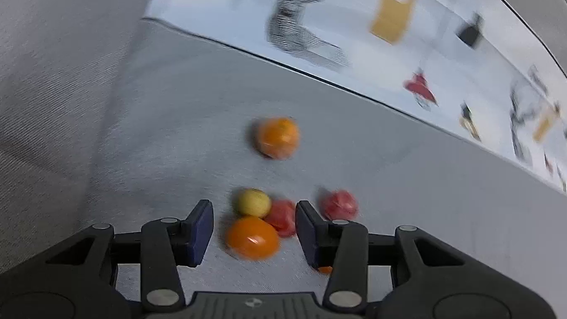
**Give an estimate of the distance between the red fruit at x=340, y=204 and the small yellow fruit at x=254, y=202. In millimeters, please. Number only.**
85

**Before the grasp: does the small yellow fruit at x=254, y=202 fit within a 40mm grip aperture?**
Yes

**How wide is the orange at x=252, y=238, for grasping purposes in millimeters? Number only.**
39

**Can you tell me which is farther away, the orange at x=252, y=238 or the red fruit at x=340, y=204?**
red fruit

